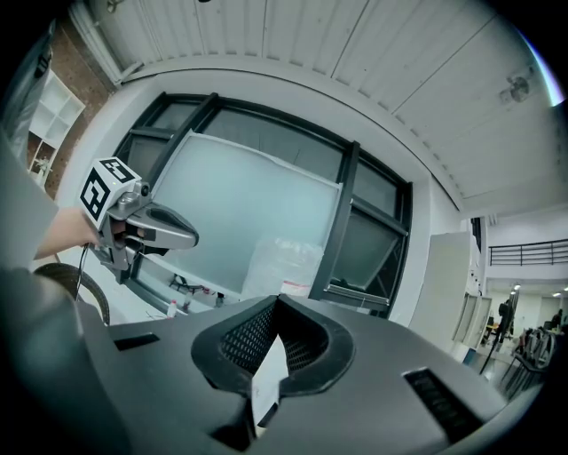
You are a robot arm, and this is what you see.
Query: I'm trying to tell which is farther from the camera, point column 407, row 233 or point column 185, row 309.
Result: point column 407, row 233
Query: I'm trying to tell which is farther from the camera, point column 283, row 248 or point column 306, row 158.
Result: point column 306, row 158
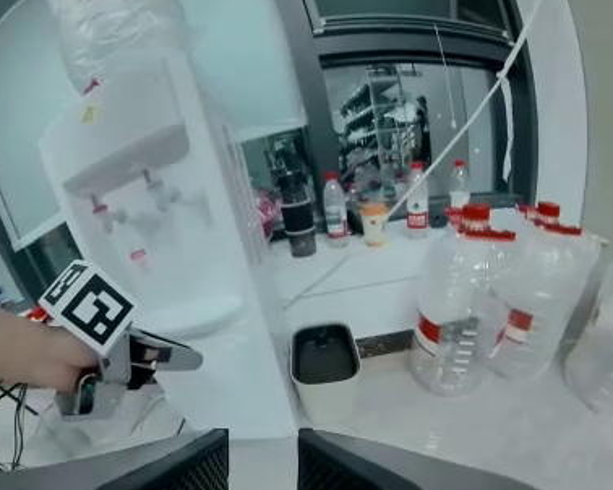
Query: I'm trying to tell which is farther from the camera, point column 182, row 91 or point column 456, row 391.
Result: point column 456, row 391
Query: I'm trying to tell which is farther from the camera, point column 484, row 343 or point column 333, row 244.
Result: point column 333, row 244
